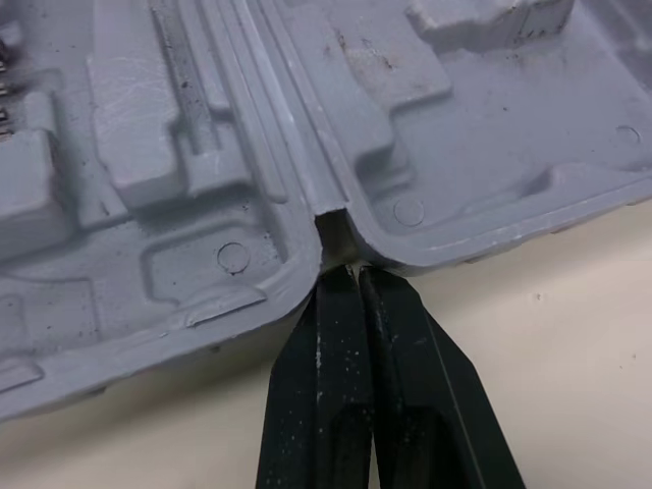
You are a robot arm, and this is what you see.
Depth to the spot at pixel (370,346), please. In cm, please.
7.3
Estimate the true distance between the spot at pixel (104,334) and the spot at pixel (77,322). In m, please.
0.008
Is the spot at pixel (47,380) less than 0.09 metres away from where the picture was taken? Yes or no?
Yes
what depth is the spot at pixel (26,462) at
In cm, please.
9.0
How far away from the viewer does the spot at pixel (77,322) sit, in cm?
9.2
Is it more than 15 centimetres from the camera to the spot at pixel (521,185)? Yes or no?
No
